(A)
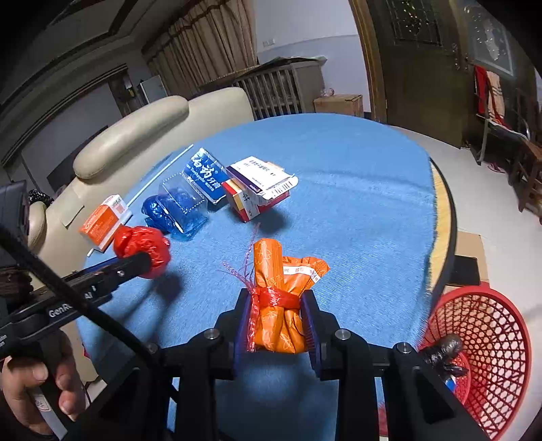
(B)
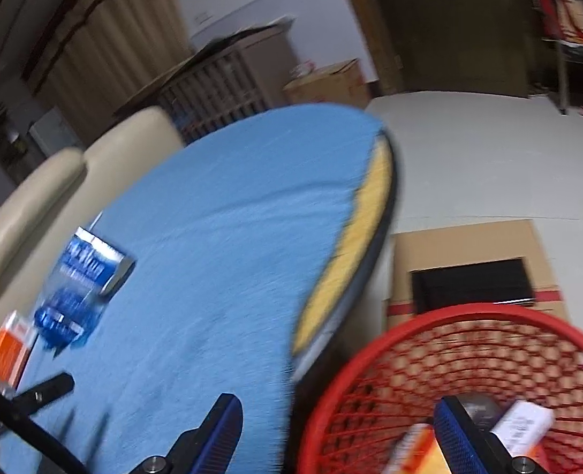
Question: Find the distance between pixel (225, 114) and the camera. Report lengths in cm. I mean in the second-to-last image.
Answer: approx. 83.3 centimetres

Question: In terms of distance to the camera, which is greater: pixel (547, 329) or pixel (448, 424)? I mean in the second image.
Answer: pixel (547, 329)

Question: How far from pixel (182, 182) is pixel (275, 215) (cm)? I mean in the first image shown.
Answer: approx. 15.6 centimetres

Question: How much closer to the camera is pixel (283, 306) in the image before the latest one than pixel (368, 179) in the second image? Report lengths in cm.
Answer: 21.4 centimetres

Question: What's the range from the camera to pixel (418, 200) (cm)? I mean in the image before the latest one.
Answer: approx. 23.2 centimetres

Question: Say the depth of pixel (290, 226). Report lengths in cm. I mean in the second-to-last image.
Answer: approx. 26.0 centimetres

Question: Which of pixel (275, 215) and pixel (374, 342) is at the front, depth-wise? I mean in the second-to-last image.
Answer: pixel (374, 342)

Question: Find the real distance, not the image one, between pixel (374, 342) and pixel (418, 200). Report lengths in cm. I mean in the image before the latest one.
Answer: approx. 20.0 centimetres

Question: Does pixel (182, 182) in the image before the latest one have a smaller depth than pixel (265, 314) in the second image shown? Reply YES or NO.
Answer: NO

